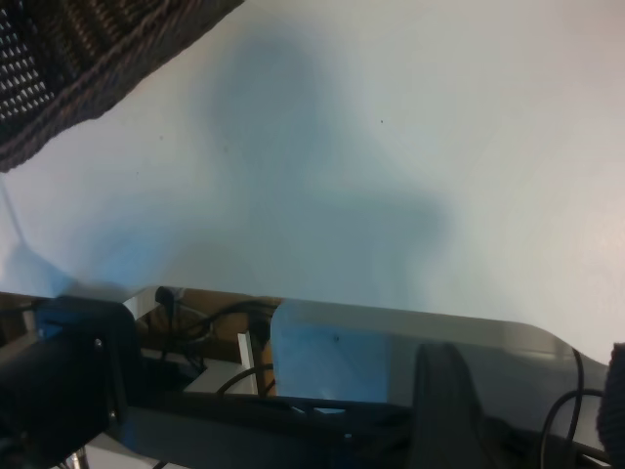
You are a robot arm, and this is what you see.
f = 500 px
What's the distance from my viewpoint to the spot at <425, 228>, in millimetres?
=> 351
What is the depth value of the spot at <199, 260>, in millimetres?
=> 462
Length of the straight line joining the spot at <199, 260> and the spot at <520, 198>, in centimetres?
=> 28.1
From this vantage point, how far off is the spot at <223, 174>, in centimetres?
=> 42.5
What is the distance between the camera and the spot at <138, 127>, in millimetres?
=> 458
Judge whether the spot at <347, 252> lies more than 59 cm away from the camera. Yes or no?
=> No.
